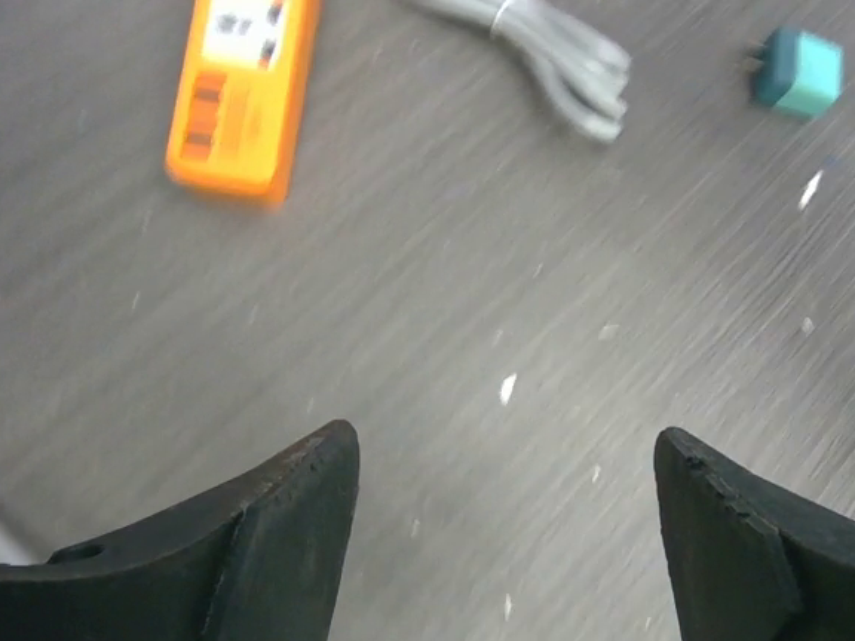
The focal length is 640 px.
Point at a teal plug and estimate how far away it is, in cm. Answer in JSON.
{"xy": [796, 80], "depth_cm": 37.9}
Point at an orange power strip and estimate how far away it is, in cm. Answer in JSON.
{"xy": [250, 37], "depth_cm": 30.0}
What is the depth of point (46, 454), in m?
0.280
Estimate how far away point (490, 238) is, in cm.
34.5
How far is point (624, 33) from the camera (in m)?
0.393
